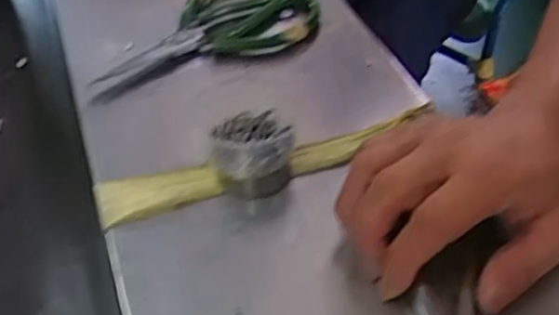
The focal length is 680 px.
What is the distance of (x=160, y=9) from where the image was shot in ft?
2.234

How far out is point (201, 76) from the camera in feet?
1.691

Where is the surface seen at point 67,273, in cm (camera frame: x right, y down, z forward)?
(-12.9, 7.1, 40.9)

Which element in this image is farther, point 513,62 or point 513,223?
point 513,62

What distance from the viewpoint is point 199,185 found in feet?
1.329

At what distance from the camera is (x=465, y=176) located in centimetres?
33.6

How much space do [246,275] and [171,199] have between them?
0.073 metres

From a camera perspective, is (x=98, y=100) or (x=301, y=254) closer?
(x=301, y=254)

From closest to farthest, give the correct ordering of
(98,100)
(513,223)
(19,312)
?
(513,223) → (19,312) → (98,100)

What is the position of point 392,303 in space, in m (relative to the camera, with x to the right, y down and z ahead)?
(0.057, 0.074, 0.343)

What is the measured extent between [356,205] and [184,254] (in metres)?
0.098

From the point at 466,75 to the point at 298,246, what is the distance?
87.8 cm

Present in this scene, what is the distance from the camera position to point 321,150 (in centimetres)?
42.5

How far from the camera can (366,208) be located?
1.126ft

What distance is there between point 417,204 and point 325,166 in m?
0.087

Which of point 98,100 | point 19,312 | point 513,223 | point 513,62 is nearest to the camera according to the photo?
point 513,223

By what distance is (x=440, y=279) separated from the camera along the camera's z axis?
34.2 centimetres

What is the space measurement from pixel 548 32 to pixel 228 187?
23.5cm

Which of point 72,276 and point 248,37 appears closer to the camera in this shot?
point 72,276

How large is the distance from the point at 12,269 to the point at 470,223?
0.277 m

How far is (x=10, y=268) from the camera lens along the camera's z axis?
42.1 cm

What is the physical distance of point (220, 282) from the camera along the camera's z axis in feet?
1.159

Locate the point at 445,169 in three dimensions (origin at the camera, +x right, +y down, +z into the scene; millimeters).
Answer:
(84, 6, 342)
